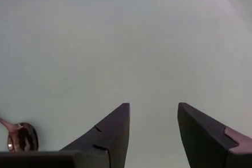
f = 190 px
**Question:** Before approaching the dark spoon near (15, 137), how far must I move horizontally and vertically to be lined up? Tell me briefly.
**Answer:** I'd say 16.2cm to the left and 8.6cm down.

**Question:** how far do I still have to push forward to be even with the dark spoon near (15, 137)
Tell me briefly.
**Answer:** It's 9.1cm.

